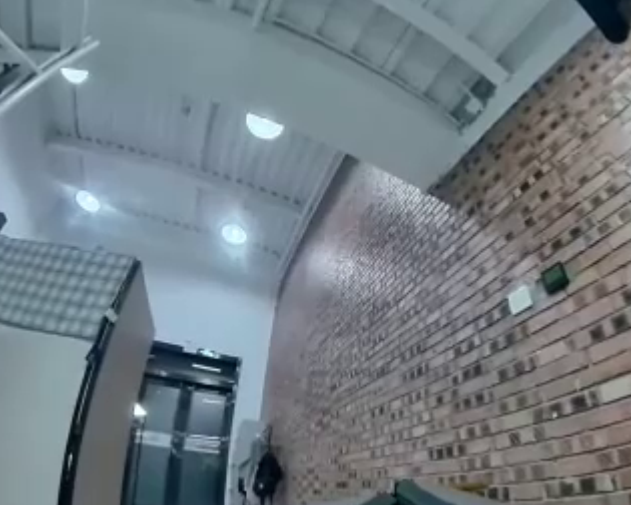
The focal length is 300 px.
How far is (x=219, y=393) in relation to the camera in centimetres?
538.5

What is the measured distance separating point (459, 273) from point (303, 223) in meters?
4.96

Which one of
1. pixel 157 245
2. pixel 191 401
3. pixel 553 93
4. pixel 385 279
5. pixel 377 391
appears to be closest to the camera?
pixel 553 93

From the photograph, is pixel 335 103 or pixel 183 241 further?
pixel 183 241

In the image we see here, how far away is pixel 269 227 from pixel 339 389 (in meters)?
5.01

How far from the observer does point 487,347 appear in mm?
991

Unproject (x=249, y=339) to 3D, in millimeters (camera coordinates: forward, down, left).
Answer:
(6121, 1720, 1396)

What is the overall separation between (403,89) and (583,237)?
1458mm

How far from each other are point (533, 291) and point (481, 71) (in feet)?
4.47

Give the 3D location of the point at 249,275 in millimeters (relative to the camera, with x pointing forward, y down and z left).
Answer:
(7043, 489, 1497)

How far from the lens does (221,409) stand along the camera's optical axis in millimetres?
5225

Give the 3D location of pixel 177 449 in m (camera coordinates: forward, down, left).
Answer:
(4.572, 3.254, 2.638)

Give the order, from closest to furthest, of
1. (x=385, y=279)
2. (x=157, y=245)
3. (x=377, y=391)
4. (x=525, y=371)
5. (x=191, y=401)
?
(x=525, y=371)
(x=377, y=391)
(x=385, y=279)
(x=191, y=401)
(x=157, y=245)

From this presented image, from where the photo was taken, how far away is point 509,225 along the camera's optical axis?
1.12 metres

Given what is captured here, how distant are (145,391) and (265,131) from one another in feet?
15.63

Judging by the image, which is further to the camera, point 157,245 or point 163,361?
point 157,245

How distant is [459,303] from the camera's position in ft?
4.10

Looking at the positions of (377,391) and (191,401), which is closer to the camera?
(377,391)

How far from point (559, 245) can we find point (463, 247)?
1.754 feet

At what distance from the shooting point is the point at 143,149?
570.1 centimetres

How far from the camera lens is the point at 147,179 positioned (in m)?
6.06

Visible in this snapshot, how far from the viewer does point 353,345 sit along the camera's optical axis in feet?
7.28

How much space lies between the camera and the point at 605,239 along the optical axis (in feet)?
2.26
